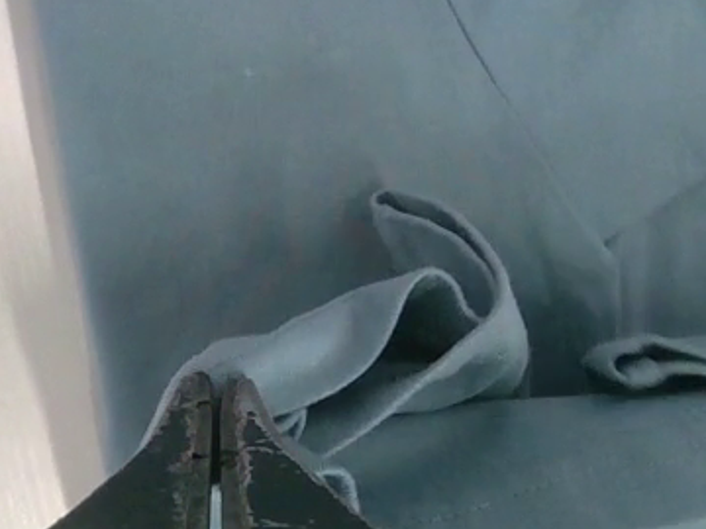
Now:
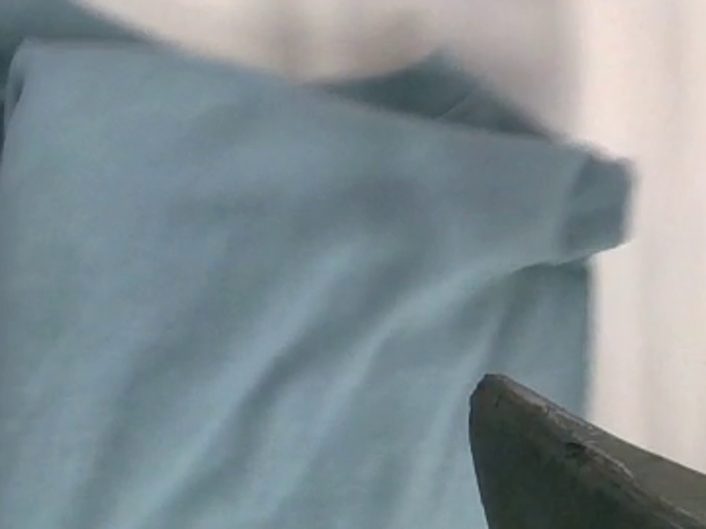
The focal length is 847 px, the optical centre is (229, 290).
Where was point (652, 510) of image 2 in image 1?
on the gripper
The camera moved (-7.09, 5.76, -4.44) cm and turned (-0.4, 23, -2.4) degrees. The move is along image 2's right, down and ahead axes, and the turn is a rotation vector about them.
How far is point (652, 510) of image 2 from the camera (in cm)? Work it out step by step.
Same point in image 1: it moves with the camera, so can't triangulate
Depth: about 8.6 cm
